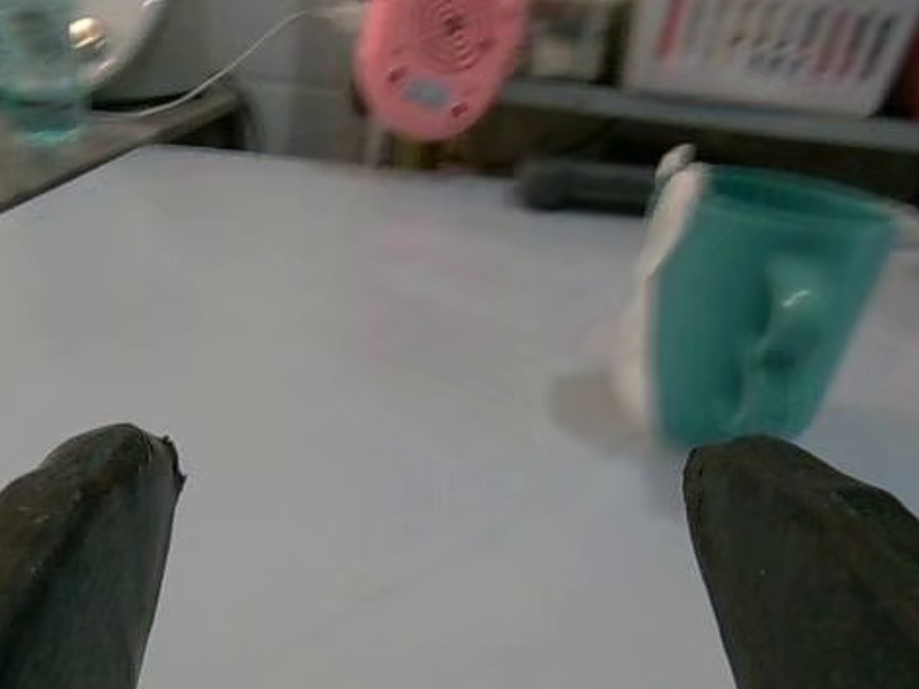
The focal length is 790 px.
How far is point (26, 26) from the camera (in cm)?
63.2
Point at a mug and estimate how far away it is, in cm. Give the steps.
Position in the image: (751, 298)
Edge pixels: (633, 286), (851, 339)
Span in the image = √((851 - 633)² + (339 - 286)²) = 224 px
True span ≈ 7.5 cm
Distance = focal length × true span / span in the image = 790 × 7.5 / 224 = 26.5 cm
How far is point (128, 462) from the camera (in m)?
0.084
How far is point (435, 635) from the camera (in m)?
0.210
